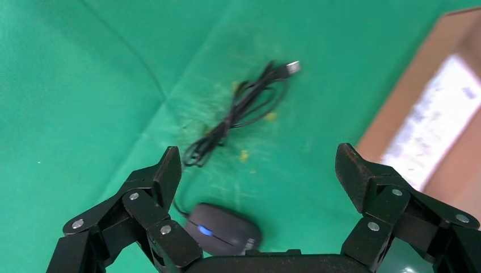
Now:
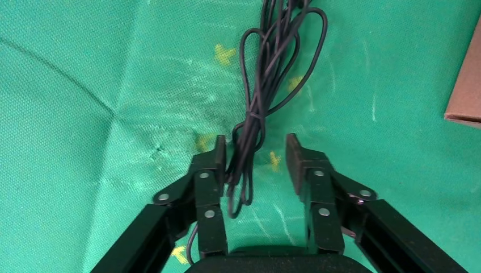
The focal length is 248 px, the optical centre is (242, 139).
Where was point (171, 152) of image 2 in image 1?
[189, 131]
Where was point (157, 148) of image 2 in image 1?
[183, 126]
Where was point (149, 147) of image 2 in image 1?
[178, 124]
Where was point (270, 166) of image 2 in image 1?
[240, 158]
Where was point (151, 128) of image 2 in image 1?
[183, 114]
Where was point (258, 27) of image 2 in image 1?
[258, 79]
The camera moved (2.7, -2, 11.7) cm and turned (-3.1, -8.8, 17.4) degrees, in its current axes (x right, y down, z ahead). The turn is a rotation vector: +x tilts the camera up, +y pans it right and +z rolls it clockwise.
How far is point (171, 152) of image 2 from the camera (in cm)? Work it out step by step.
Same point in image 1: (189, 131)
Lens distortion: small
Corrected for the turn = (189, 131) rotated by (3.1, 8.8, -17.4) degrees = (225, 128)
Parallax in x = 225 − 171 = 54 px
Pixels from centre = 225 − 242 = -17 px
Depth = (focal length × move right − pixels from centre × move ahead) ÷ parallax = (248 × 2.7 − (-17) × 11.7) ÷ 54 = (669.6 − (-198.9)) ÷ 54 = 868.5 ÷ 54 = 16.1 cm
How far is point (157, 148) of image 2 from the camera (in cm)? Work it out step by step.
Same point in image 1: (183, 126)
Lens distortion: small
Corrected for the turn = (183, 126) rotated by (3.1, 8.8, -17.4) degrees = (218, 125)
Parallax in x = 218 − 157 = 61 px
Pixels from centre = 218 − 242 = -24 px
Depth = (focal length × move right − pixels from centre × move ahead) ÷ parallax = (248 × 2.7 − (-24) × 11.7) ÷ 61 = (669.6 − (-280.8)) ÷ 61 = 950.4 ÷ 61 = 15.6 cm
